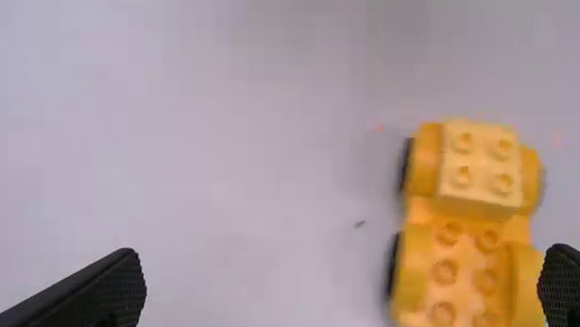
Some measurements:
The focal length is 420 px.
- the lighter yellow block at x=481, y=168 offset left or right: Right by 5 centimeters.
